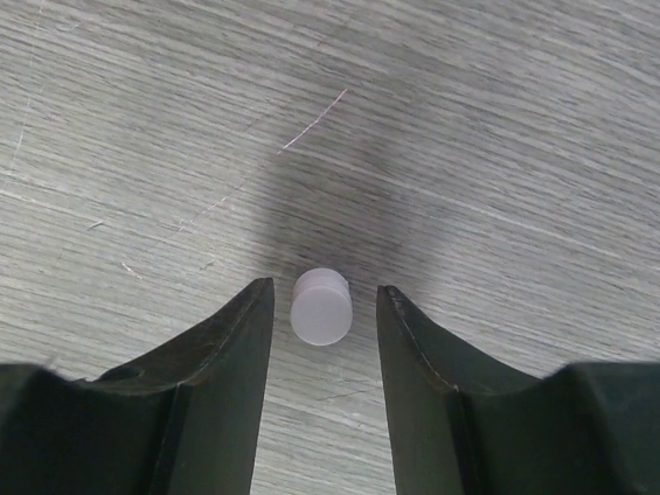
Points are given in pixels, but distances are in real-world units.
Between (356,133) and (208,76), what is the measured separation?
5.1 centimetres

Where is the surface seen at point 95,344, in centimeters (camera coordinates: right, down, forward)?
(-8.4, 3.5, 16.4)

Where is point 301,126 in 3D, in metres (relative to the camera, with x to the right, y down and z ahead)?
(-0.009, -0.039, 0.148)

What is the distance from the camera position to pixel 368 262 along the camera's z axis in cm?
15.9

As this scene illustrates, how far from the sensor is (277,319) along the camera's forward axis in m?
0.163

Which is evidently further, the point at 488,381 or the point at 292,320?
the point at 292,320

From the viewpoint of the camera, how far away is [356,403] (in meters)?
0.172

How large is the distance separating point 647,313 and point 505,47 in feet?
0.359

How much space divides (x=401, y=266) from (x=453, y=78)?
0.064 meters

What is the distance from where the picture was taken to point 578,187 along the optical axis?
0.155 metres

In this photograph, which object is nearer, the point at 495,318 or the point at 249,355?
the point at 249,355

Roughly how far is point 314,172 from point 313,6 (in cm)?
5.1

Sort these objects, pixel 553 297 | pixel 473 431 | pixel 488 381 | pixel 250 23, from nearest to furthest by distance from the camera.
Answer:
pixel 473 431 < pixel 488 381 < pixel 250 23 < pixel 553 297

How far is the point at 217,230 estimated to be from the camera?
0.510 ft

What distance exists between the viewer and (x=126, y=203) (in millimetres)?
153

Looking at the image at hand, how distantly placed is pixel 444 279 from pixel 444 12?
0.088 meters

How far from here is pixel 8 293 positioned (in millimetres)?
159

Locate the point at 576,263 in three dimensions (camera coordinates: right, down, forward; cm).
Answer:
(8.8, 0.6, 16.1)

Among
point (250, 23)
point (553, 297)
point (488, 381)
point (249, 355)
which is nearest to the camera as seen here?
point (488, 381)

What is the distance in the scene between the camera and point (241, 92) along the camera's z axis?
0.478ft

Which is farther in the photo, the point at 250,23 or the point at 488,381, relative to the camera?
the point at 250,23

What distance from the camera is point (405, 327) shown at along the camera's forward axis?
105 mm

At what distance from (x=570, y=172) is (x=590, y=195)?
0.011 meters
